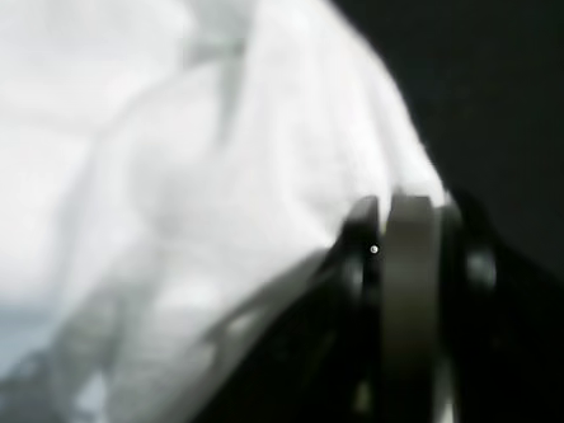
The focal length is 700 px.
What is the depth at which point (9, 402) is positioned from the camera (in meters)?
0.164

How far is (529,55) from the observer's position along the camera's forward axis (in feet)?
0.771

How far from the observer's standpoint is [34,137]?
0.176 m

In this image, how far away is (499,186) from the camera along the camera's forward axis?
0.219m

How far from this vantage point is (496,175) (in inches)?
8.64

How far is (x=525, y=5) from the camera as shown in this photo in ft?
0.788

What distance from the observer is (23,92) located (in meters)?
0.178

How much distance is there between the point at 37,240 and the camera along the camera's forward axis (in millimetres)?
169

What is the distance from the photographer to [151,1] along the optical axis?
185 mm
